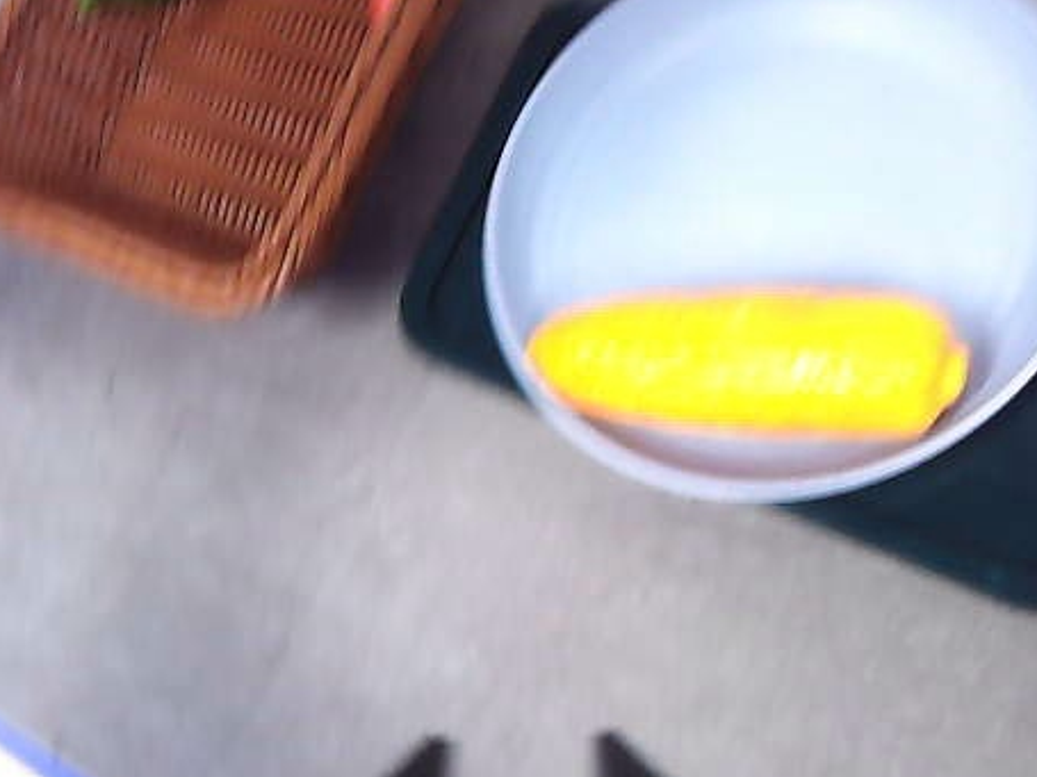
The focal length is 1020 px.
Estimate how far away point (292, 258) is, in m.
0.36
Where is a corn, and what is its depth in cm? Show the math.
Location: (755, 361)
Edges: (529, 350), (967, 370)
Apparent span = sqrt((967 - 529)^2 + (370 - 350)^2) = 438 px
Actual span: about 13.7 cm
Depth = focal length * actual span / apparent span = 1020 * 13.7 / 438 = 31.9 cm
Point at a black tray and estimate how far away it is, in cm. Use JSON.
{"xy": [1029, 511], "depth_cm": 31.7}
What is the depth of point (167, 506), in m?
0.43
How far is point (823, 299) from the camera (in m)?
0.31
